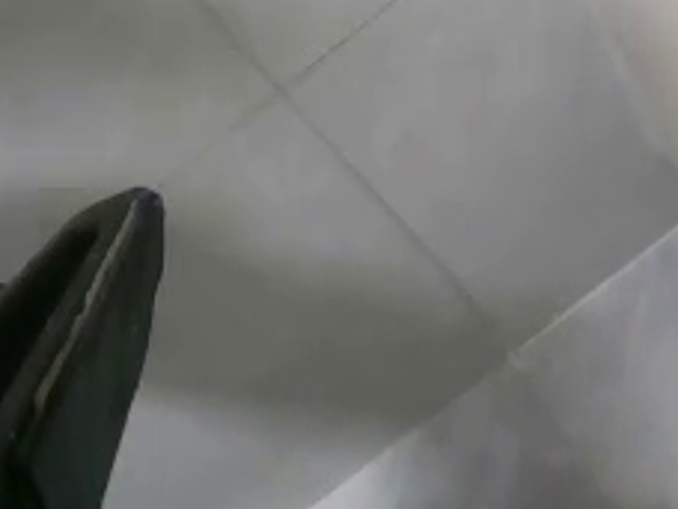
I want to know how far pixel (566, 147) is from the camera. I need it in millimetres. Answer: It's 778 mm away.
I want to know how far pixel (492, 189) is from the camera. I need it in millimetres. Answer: It's 792 mm away.
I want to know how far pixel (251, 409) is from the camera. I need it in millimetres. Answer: It's 921 mm away.
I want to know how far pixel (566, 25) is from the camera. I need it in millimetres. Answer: It's 698 mm away.
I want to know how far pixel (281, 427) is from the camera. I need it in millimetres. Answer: It's 948 mm away.
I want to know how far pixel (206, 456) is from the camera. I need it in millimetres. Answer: It's 947 mm away.
